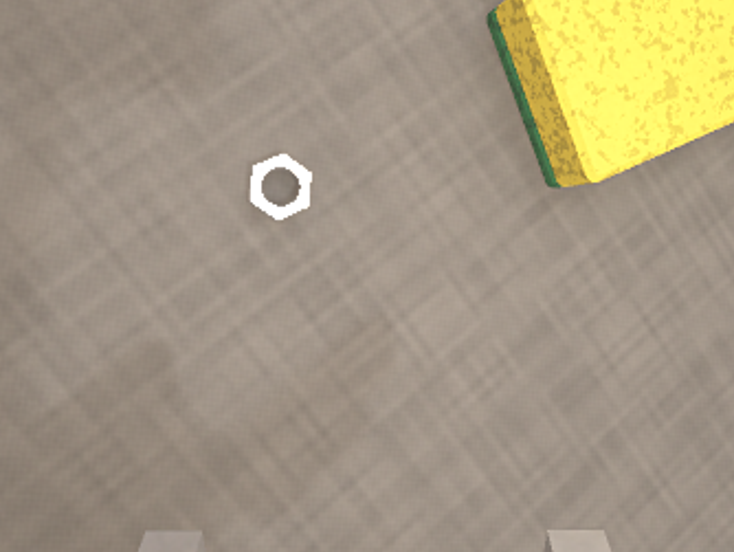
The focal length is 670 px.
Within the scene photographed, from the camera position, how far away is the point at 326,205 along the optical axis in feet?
0.641

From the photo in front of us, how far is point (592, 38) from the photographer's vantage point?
0.606 ft

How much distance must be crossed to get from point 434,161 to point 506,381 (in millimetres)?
73

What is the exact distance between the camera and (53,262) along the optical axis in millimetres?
179

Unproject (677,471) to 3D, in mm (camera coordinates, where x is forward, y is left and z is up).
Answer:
(231, -106, -66)

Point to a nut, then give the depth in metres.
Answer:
[293,172], 0.185 metres

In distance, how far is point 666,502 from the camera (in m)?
0.230

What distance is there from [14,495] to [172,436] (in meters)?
0.041

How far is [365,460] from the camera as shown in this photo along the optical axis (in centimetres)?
20.3

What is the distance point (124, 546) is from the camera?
18.8cm

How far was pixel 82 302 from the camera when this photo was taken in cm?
18.1

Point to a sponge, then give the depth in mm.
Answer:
(651, 47), 190 mm

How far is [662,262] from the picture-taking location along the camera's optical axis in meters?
0.225

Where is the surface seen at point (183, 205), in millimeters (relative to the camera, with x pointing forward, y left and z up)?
(186, 51, 20)
